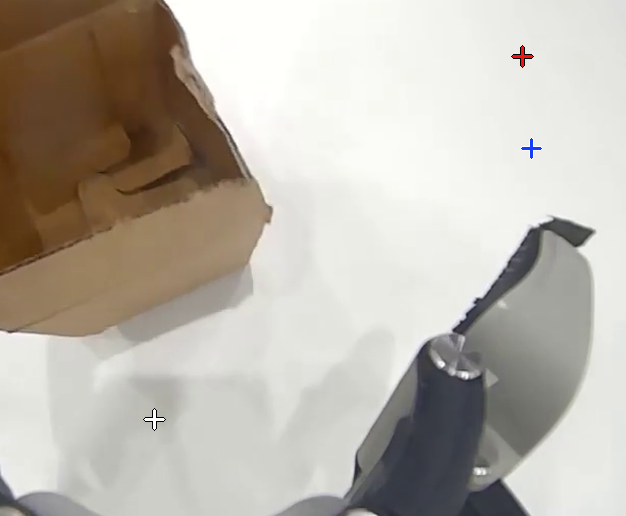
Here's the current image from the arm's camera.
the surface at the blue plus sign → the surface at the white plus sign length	0.22 m
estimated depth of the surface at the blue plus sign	0.25 m
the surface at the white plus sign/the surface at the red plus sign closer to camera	the surface at the white plus sign
